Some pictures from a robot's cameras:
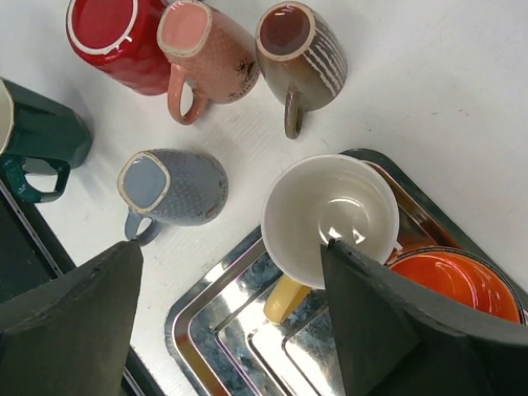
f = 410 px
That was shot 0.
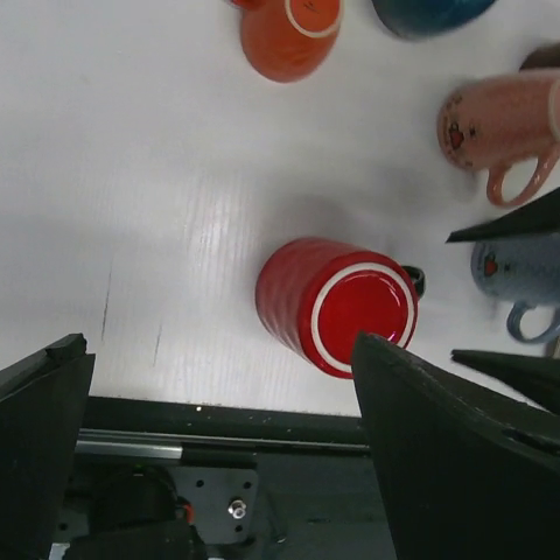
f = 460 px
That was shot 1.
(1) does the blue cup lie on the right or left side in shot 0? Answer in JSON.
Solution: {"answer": "left"}
